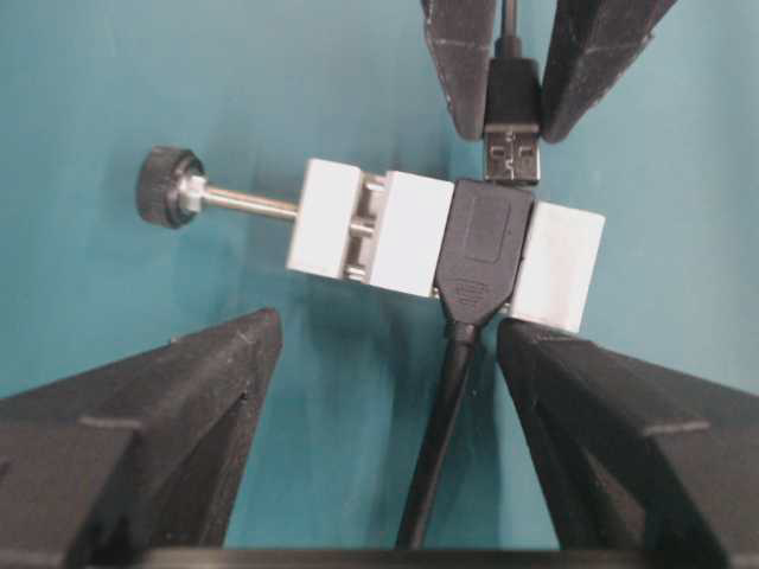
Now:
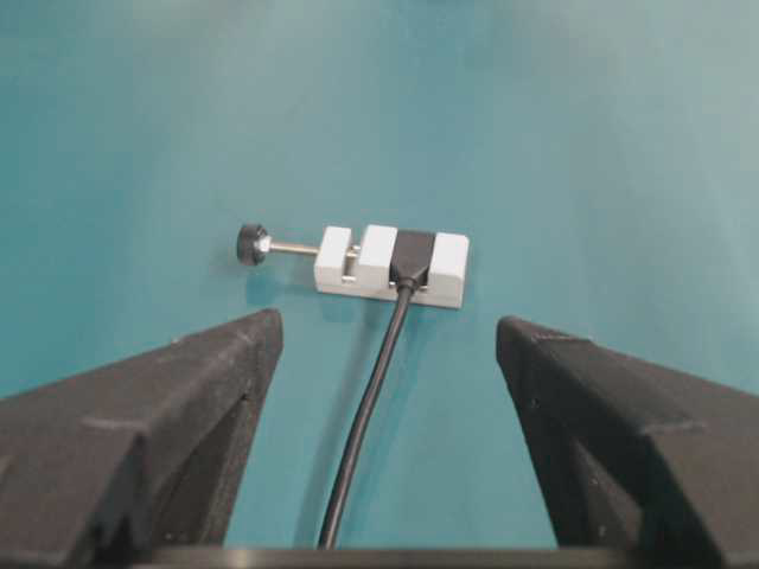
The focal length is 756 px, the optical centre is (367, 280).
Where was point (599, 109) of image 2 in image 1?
out of view
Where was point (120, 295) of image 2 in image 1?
out of view
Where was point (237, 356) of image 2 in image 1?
on the gripper
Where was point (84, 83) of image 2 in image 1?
out of view
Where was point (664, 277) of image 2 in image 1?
out of view
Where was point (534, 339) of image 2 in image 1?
on the gripper
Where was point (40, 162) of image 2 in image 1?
out of view
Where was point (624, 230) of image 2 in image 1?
out of view
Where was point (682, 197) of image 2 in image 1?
out of view
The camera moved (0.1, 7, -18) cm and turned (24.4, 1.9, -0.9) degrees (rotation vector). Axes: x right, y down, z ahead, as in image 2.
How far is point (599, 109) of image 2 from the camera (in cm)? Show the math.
In image 1: out of view, so can't triangulate
Depth by eye ≈ 44.0 cm
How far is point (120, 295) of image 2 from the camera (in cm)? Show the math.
In image 1: out of view, so can't triangulate
Depth by eye ≈ 34.9 cm
